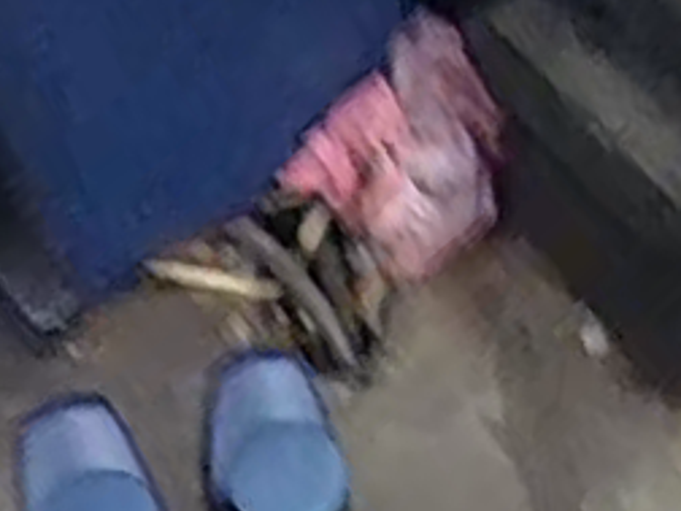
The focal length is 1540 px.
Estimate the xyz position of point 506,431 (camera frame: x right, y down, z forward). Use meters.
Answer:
(0.093, 0.098, 0.858)

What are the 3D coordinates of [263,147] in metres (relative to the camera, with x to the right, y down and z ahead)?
(-0.045, -0.064, 0.909)

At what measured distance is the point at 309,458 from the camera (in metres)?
0.587

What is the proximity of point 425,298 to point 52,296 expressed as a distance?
21.4cm

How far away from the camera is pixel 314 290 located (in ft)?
2.992

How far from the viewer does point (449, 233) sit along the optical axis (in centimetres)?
90.0

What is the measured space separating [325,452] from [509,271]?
359mm

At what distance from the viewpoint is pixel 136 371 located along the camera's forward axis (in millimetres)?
869

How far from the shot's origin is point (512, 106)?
2.681ft

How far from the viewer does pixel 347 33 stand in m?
0.882

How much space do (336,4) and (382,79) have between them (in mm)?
50

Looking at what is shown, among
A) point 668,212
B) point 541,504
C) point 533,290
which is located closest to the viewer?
point 668,212

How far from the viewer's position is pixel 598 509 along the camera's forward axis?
831mm

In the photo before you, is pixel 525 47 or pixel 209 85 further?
pixel 209 85

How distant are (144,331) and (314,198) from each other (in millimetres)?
125

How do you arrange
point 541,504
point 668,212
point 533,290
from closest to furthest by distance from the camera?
point 668,212
point 541,504
point 533,290

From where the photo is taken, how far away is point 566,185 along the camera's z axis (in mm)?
826

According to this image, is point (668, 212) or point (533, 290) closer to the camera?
point (668, 212)

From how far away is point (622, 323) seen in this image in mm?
876

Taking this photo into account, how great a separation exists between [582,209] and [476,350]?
0.370 feet

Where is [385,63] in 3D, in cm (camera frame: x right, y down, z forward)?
(2.5, -11.0, 88.2)

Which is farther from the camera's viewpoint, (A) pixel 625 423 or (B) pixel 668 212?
(A) pixel 625 423
